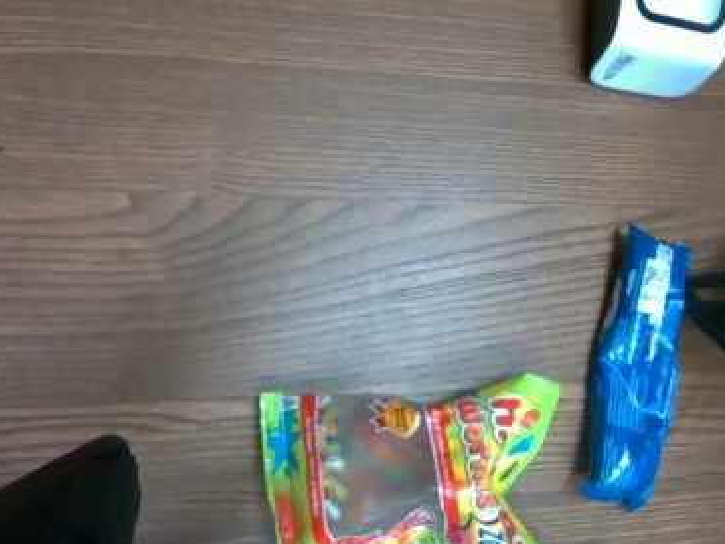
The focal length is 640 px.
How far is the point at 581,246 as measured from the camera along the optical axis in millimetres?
441

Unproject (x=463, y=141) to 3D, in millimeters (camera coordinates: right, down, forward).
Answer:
(71, -91, 441)

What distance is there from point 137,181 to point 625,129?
34.0 cm

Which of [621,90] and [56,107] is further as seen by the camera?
[621,90]

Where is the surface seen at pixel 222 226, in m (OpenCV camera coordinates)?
(-0.084, -0.028, 0.414)

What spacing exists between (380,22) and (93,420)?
30.8cm

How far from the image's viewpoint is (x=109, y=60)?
0.420 meters

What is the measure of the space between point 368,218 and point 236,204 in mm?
83

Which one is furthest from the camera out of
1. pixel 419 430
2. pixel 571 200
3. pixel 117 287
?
pixel 571 200

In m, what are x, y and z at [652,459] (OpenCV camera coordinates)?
(0.186, 0.121, 0.392)

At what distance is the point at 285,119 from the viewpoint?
428 mm

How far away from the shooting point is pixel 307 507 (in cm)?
36.6

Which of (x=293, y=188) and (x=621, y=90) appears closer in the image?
(x=293, y=188)

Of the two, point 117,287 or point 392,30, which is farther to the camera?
point 392,30

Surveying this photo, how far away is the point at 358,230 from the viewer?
42.3 cm

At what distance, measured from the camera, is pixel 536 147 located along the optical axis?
1.468 ft

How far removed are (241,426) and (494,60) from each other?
0.985ft

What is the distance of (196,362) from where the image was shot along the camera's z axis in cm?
40.1

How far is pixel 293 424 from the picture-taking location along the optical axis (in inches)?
15.03

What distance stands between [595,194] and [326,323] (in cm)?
21.3

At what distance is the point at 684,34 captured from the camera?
0.403m

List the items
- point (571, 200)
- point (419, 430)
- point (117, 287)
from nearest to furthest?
point (419, 430)
point (117, 287)
point (571, 200)

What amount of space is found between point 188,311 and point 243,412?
0.068 meters
